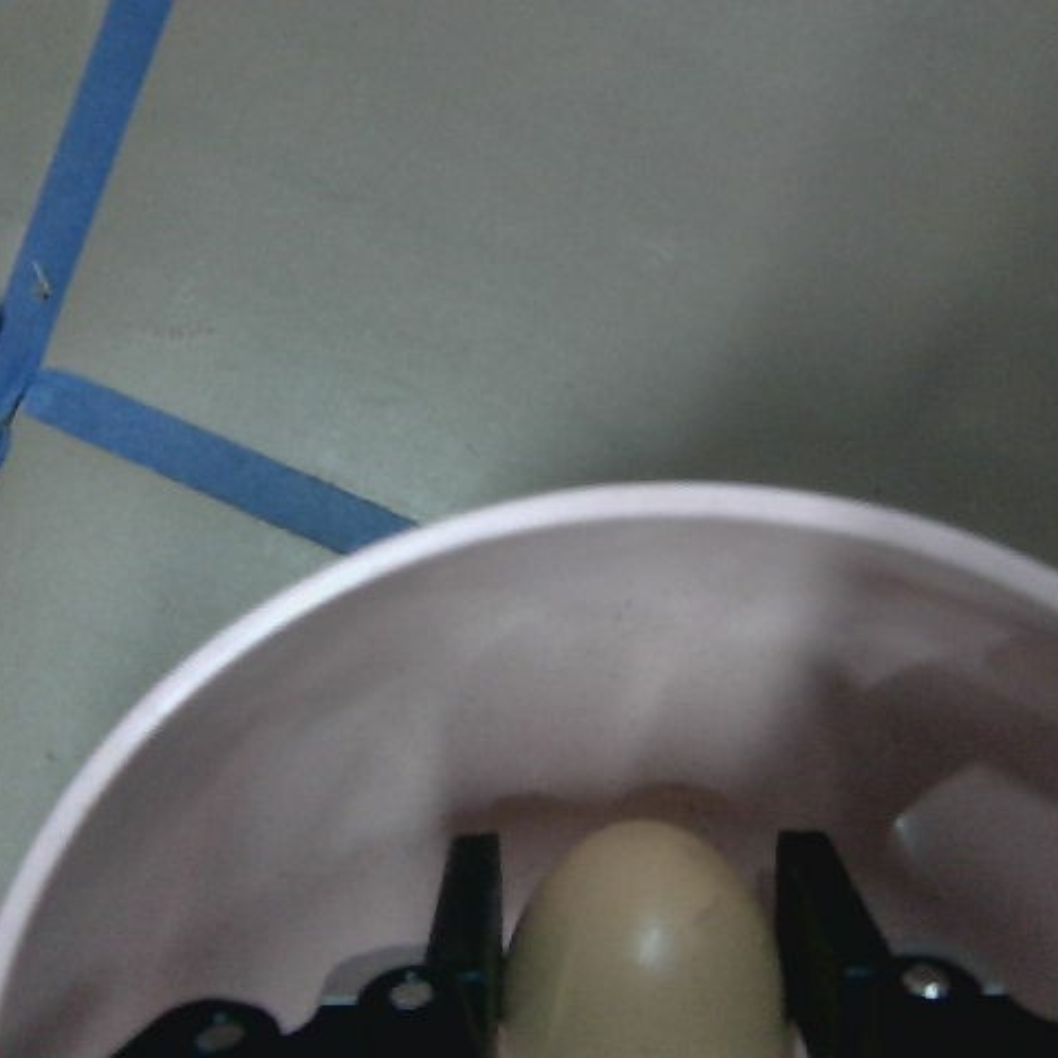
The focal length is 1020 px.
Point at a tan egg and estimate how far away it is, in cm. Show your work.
Pixel: (642, 948)
Endpoints: (516, 938), (774, 938)
Apparent span = 774 − 516 = 258 px
Physical span ≈ 3.5 cm
Distance = focal length × physical span ÷ apparent span = 1020 × 3.5 ÷ 258 = 13.8 cm
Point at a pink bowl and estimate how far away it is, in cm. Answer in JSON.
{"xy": [620, 640], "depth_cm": 14.2}
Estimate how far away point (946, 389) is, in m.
0.163
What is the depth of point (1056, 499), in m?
0.163
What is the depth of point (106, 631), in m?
0.176
